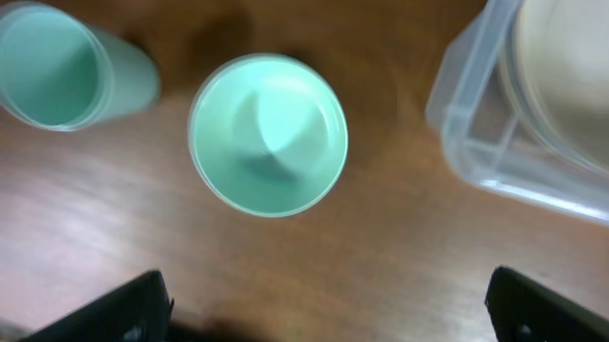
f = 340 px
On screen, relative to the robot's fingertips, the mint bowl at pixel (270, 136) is higher.
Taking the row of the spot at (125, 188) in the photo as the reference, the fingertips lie below it.
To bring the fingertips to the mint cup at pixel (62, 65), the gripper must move 21.0 cm left, 3.0 cm up and 19.6 cm forward.
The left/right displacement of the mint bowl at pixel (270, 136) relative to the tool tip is 5.4 cm left.
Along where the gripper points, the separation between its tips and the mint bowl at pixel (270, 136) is 20.5 cm.
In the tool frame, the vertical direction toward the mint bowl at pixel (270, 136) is down.
